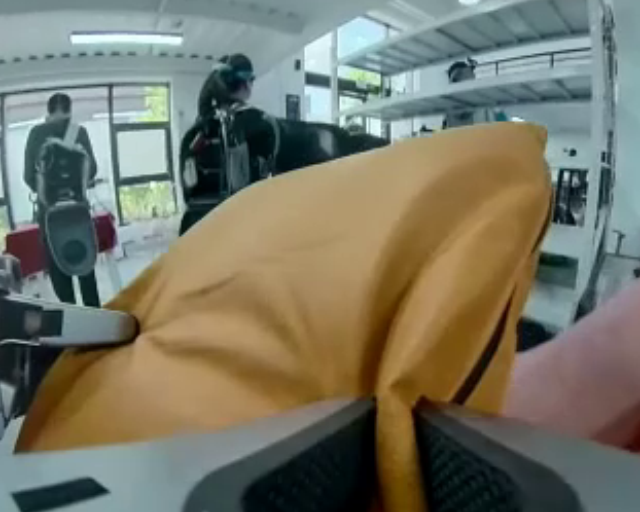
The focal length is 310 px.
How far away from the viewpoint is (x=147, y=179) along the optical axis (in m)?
5.006

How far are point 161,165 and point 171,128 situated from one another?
0.624 m

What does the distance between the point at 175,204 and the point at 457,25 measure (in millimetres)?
5062

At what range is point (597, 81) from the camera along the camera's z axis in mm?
865

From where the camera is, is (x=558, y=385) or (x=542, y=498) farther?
(x=558, y=385)

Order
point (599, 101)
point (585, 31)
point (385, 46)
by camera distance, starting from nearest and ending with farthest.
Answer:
point (599, 101)
point (585, 31)
point (385, 46)

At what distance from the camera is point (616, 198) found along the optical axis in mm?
1156

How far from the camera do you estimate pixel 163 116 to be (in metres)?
4.834

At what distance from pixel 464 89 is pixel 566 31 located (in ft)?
2.770

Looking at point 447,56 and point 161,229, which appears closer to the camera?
point 447,56

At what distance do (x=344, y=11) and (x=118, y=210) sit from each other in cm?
446.2

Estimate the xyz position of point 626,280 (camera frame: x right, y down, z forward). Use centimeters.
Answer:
(95.9, 8.8, 67.9)

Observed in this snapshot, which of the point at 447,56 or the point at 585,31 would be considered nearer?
the point at 585,31

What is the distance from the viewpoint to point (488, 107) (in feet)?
6.352

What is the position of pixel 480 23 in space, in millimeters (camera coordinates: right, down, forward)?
(865, -1388, 1385)

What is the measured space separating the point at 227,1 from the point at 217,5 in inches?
4.85

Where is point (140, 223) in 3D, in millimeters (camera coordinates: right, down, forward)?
(-2645, -462, 4476)

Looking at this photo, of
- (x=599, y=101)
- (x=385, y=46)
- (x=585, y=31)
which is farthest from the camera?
(x=385, y=46)

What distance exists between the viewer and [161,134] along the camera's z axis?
193.83 inches

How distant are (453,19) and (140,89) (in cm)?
499.6

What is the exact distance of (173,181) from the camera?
204.95 inches

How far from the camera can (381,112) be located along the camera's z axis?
2247mm

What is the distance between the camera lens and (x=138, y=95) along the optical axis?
4.567 m
